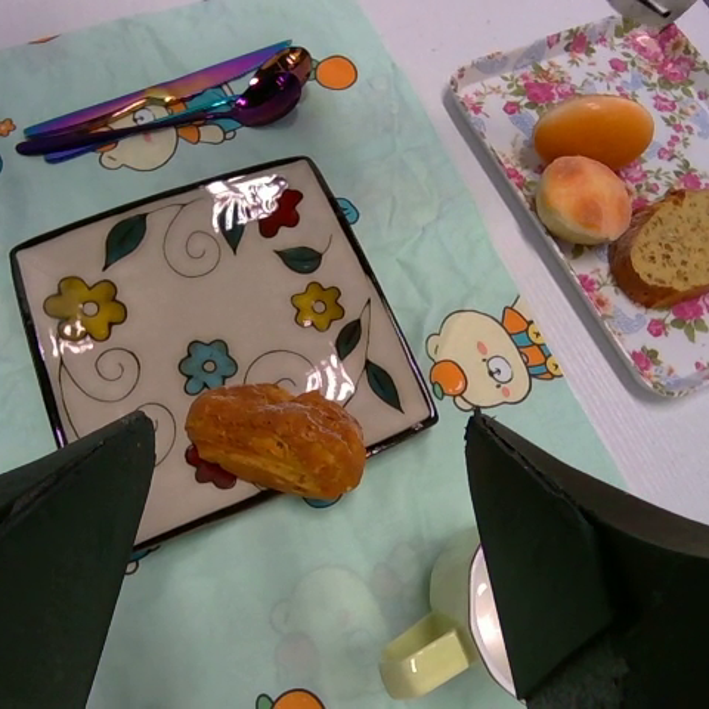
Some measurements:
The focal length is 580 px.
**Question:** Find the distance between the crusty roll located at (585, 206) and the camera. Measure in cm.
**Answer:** It's 37.7 cm away.

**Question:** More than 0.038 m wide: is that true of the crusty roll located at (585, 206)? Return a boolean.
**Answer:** True

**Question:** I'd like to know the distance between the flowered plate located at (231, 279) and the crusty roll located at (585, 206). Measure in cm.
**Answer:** Best guess: 23.7 cm.

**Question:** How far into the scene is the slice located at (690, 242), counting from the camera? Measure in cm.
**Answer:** Somewhere near 39.3 cm.

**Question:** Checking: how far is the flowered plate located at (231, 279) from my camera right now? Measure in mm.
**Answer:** Approximately 380 mm.

